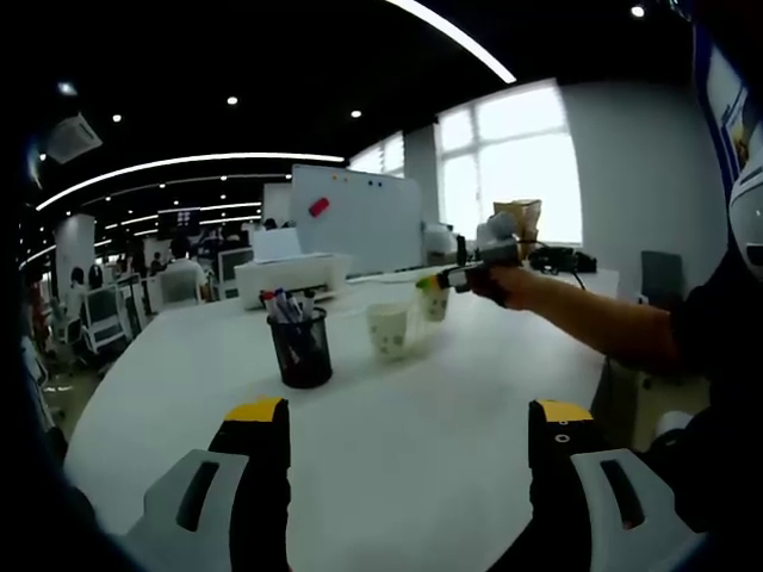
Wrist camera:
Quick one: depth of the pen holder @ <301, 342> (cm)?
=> 30.5 cm
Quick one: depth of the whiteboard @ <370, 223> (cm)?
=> 141.7 cm
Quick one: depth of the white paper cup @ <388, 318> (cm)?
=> 37.7 cm
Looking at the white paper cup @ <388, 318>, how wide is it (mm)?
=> 58 mm
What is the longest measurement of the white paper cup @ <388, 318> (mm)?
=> 93 mm
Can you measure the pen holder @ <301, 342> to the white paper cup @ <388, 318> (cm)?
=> 13.5 cm
